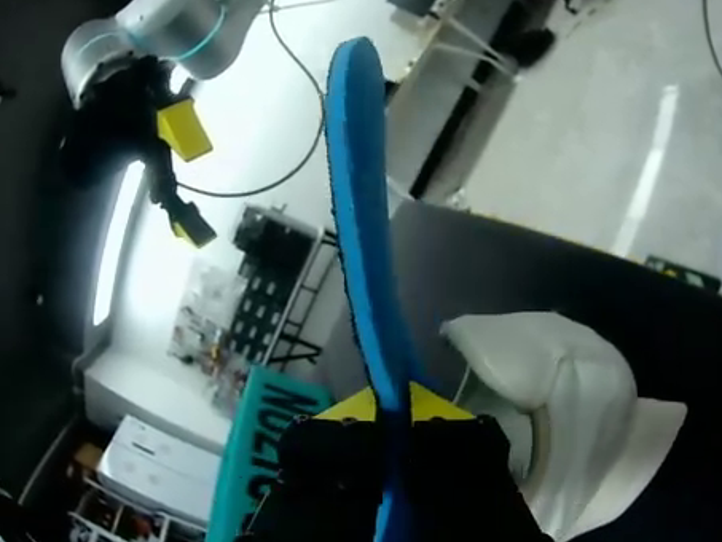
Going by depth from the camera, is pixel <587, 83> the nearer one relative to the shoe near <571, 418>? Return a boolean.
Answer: False
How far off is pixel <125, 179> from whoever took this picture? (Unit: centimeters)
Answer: 223.8 centimeters.
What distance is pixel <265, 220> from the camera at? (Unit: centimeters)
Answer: 253.3 centimeters.
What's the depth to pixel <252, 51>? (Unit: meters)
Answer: 2.423 meters.
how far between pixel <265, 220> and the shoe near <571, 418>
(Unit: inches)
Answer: 102.6 inches.
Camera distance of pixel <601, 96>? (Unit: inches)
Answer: 45.4 inches.
